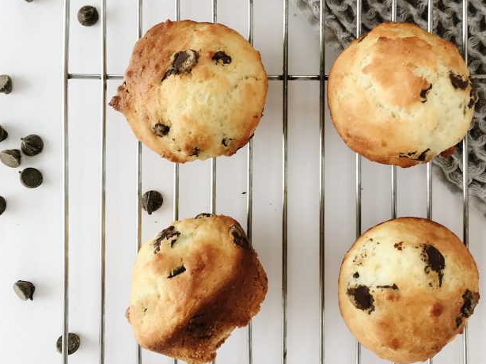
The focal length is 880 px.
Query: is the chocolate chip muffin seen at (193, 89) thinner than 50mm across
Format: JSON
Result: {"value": false}
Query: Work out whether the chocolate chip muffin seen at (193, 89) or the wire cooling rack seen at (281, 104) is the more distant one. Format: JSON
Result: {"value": "wire cooling rack"}
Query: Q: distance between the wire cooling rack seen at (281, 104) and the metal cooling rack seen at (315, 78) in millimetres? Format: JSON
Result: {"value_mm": 27}
